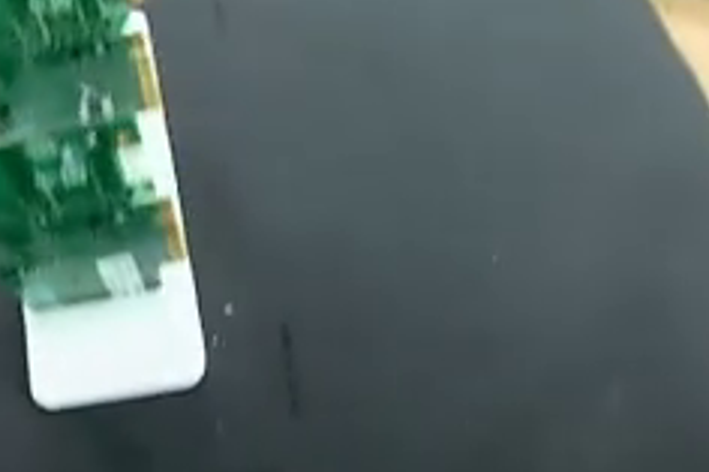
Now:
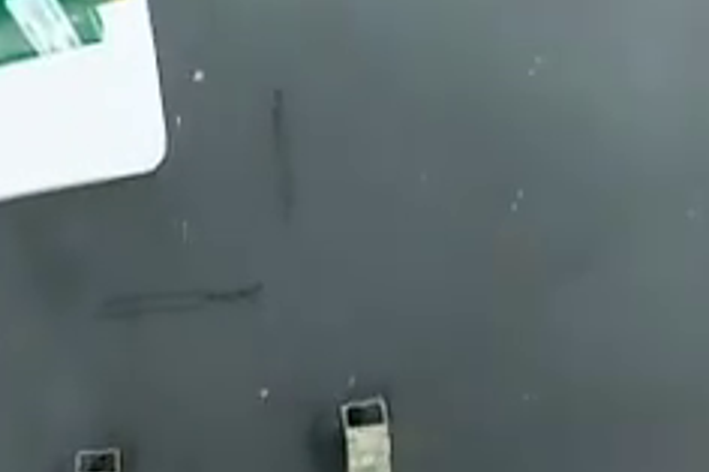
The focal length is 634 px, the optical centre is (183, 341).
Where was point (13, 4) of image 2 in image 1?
[102, 263]
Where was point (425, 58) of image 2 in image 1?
[403, 283]
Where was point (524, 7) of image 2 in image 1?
[482, 227]
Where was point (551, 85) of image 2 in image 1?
[504, 292]
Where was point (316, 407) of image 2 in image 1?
out of view
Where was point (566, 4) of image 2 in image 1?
[516, 218]
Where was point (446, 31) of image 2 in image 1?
[419, 258]
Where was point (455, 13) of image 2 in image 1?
[426, 241]
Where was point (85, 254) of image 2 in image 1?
[144, 450]
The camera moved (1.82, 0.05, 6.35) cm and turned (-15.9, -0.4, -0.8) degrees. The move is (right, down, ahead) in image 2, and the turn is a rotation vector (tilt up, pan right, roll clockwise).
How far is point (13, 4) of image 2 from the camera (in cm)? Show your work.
Same point in image 1: (102, 263)
Lens distortion: too large to triangulate
Estimated depth ≈ 14.7 cm
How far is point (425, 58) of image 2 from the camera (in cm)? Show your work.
Same point in image 1: (403, 283)
Lens distortion: too large to triangulate
Estimated depth ≈ 20.3 cm
